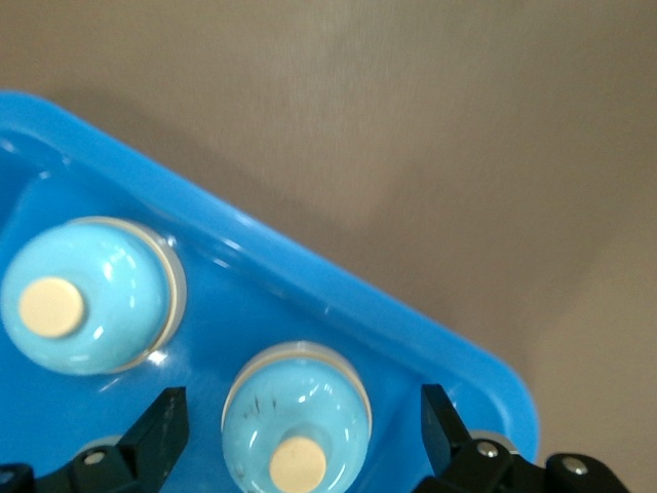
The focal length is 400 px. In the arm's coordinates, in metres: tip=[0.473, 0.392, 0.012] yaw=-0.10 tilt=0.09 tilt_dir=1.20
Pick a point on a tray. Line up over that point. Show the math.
Tray: pixel (263, 292)
Going straight down, the gripper lands at: (304, 392)
Offset right in the picture: about -0.018 m
Offset up in the picture: about 0.040 m
Picture right, in the arm's axes = (cos(yaw), sin(yaw)) = (cos(-0.10), sin(-0.10)) = (0.995, -0.100)
Picture up, in the arm's axes = (-sin(yaw), cos(yaw)) = (0.100, 0.995)
Move = offset right * picture right + offset up * picture up = -0.018 * (0.995, -0.100) + 0.040 * (0.100, 0.995) = (-0.014, 0.042) m
Goal = tip + move = (0.473, 0.392) + (-0.014, 0.042) = (0.459, 0.434) m
Distance to move = sqrt((-0.014)^2 + 0.042^2) = 0.044 m
Lined up before moving (within 0.02 m)? 0.044 >= 0.02, so no
